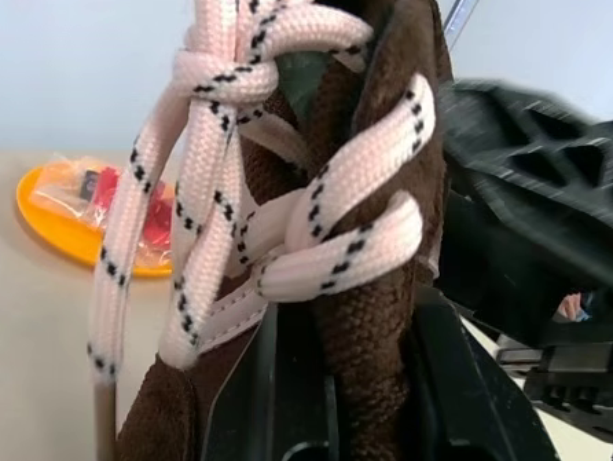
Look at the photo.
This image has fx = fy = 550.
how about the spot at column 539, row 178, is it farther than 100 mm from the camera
Nope.
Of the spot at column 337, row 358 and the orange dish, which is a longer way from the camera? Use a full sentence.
Of the spot at column 337, row 358 and the orange dish, the one sitting further away is the orange dish.
